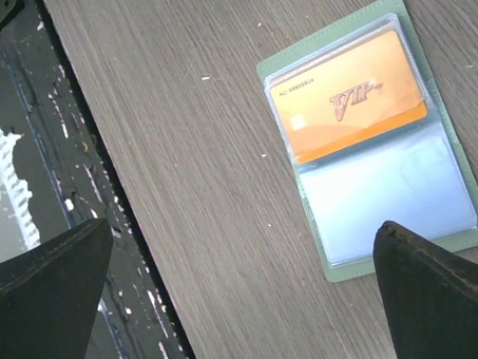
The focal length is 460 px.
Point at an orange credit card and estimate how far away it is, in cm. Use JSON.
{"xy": [347, 100], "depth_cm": 27.8}
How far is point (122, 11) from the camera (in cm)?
39.2
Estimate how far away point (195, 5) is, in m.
0.356
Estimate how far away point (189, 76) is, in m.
0.357
